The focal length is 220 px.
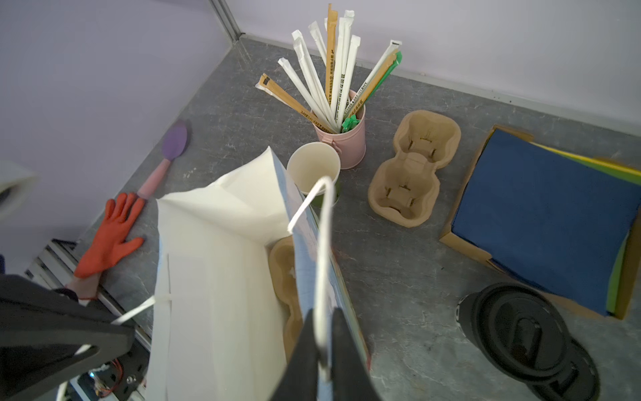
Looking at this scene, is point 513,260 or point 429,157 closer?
point 513,260

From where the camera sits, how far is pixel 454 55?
474 millimetres

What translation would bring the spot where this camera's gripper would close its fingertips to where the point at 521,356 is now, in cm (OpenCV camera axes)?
(20.2, 10.5, 13.4)

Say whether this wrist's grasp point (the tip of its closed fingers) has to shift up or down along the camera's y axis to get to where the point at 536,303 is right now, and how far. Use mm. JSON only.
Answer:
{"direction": "down", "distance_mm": 60}

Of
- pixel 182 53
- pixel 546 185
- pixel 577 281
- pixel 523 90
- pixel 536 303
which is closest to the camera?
pixel 536 303

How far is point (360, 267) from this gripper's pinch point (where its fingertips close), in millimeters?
319

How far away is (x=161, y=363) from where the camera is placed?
149mm

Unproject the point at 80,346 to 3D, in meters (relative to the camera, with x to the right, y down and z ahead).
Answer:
(-0.160, 0.094, 0.148)

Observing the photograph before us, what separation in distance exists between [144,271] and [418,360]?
1.799 feet

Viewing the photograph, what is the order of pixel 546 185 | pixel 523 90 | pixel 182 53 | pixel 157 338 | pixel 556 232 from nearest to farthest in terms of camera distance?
pixel 157 338
pixel 556 232
pixel 546 185
pixel 523 90
pixel 182 53

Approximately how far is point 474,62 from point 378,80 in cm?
29.4

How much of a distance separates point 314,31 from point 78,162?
0.64m

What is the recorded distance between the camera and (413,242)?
396 mm

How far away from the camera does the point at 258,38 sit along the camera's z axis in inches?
27.27

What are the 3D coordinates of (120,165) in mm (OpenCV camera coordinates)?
(-564, -71, 623)

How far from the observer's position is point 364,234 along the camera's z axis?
41.7 cm

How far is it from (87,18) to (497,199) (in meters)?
0.86

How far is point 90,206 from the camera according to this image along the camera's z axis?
0.60m

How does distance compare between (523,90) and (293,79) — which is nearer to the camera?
(293,79)

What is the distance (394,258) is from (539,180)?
0.25 metres

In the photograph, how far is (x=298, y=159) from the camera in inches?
15.18

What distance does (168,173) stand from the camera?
1.847 ft

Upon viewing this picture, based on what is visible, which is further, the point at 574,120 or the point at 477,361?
the point at 574,120

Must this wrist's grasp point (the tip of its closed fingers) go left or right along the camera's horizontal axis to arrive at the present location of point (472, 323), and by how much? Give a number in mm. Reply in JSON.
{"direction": "right", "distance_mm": 171}

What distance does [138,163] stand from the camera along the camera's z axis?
598 millimetres

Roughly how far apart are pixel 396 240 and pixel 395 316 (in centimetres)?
11.5

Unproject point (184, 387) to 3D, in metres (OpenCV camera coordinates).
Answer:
(-0.095, 0.124, 0.153)
